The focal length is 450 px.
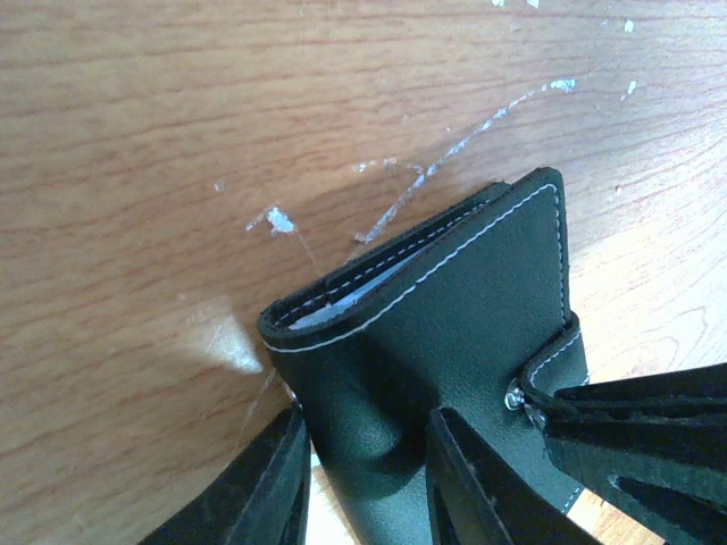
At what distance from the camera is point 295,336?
0.074 metres

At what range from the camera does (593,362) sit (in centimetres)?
16.4

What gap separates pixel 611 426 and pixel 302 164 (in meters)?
0.081

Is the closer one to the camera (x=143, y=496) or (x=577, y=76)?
(x=143, y=496)

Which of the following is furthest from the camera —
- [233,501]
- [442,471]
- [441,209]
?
[441,209]

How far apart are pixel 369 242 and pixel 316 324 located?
0.084 ft

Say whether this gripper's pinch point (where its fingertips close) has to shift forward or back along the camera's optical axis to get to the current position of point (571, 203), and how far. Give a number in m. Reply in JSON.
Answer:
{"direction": "forward", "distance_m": 0.040}

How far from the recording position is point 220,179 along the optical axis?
77mm

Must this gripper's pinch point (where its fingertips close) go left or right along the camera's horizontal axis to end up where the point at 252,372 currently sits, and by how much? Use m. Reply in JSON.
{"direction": "left", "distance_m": 0.023}

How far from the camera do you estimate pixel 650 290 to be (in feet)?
0.579

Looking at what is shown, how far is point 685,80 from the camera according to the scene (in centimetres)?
15.6

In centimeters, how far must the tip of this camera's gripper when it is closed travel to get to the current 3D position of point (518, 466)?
4.9

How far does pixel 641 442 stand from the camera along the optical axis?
83mm

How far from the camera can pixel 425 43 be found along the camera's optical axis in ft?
0.309

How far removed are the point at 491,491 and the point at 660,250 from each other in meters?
0.157

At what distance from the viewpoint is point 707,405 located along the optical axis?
3.20 inches

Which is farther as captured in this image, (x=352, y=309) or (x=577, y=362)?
(x=577, y=362)

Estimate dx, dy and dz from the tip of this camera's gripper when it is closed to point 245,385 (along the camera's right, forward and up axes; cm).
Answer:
(-2.4, -0.7, 1.3)

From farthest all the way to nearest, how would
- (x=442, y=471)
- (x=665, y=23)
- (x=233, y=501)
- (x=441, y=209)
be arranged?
1. (x=665, y=23)
2. (x=441, y=209)
3. (x=442, y=471)
4. (x=233, y=501)

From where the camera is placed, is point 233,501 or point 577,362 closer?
point 233,501

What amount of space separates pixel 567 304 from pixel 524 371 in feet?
0.073

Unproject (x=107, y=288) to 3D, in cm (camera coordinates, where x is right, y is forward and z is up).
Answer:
(-4.1, 7.1, -0.2)

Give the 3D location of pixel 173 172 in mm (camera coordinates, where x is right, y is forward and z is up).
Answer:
(-31, 73, 17)

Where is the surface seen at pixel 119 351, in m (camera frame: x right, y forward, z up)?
(-0.040, 0.074, -0.013)

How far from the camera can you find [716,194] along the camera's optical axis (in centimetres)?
19.1
